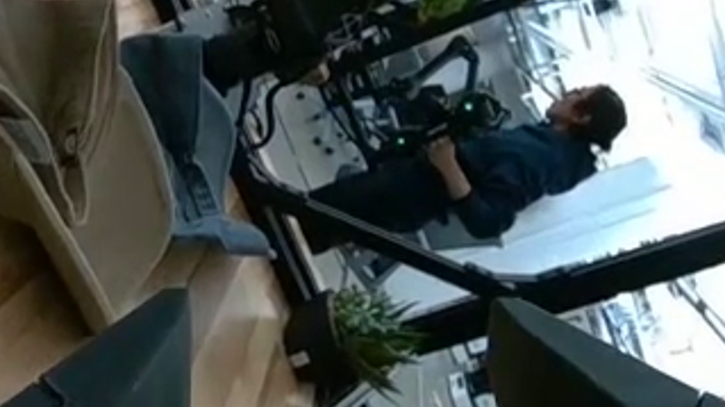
The point at x=67, y=405 closer than 2 in to the lens? (Y/N) -> N
Determine whether the point at x=69, y=212 is located at a distance greater than 7 in from the camera. (Y/N) -> Y
distance from camera to the point at x=617, y=46? -> 185.4 in
How far into the scene is the point at x=78, y=26, counting from the camera? -> 17.7 in
Depth of the point at x=255, y=130 from the viewer? -> 32.2 in
